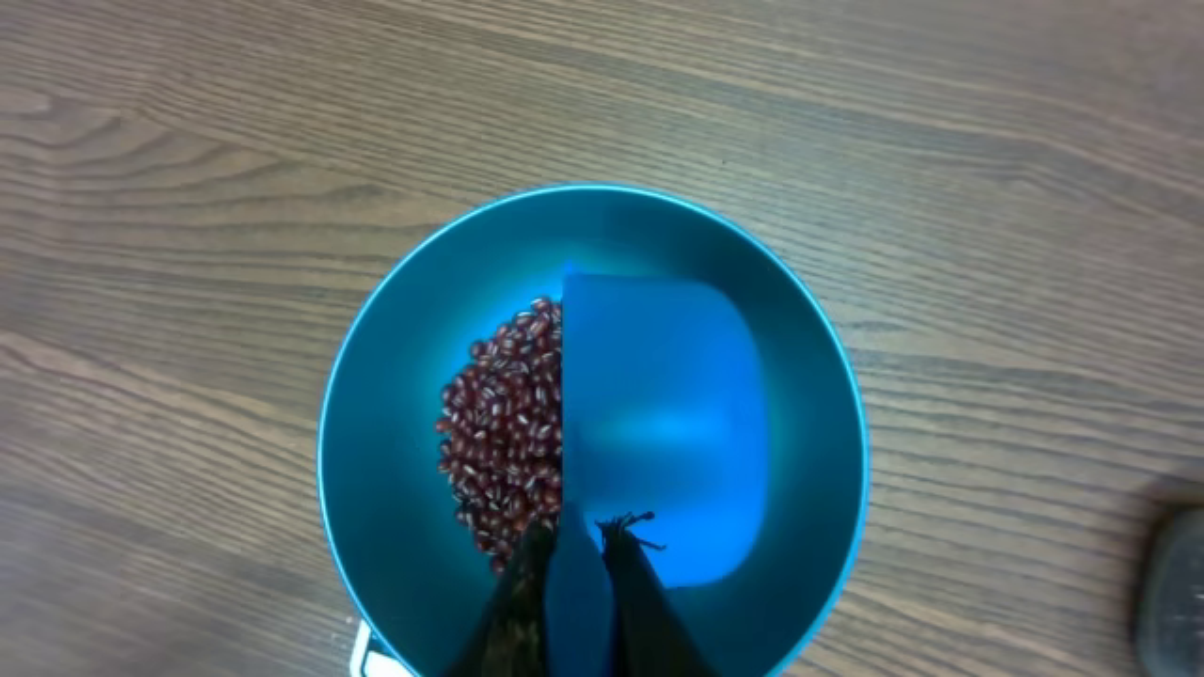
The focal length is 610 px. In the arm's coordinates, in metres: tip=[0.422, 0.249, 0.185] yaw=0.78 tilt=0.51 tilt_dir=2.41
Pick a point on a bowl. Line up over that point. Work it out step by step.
Bowl: pixel (621, 228)
Spot straight below the gripper: (611, 441)
Gap right in the picture ≈ 0.004 m
Gap up in the picture ≈ 0.081 m
Picture right, in the arm's axes = (cos(yaw), sin(yaw)) = (cos(0.78), sin(0.78)) = (0.711, 0.703)
Picture up, in the arm's axes = (-sin(yaw), cos(yaw)) = (-0.703, 0.711)
Move = gap right * picture right + gap up * picture up = 0.004 * (0.711, 0.703) + 0.081 * (-0.703, 0.711) = (-0.054, 0.060) m
New position = tip + move = (0.422, 0.249) + (-0.054, 0.060) = (0.368, 0.309) m
Distance to move = sqrt((-0.054)^2 + 0.060^2) = 0.081 m
Already lined up (within 0.02 m)? 0.081 >= 0.02, so no
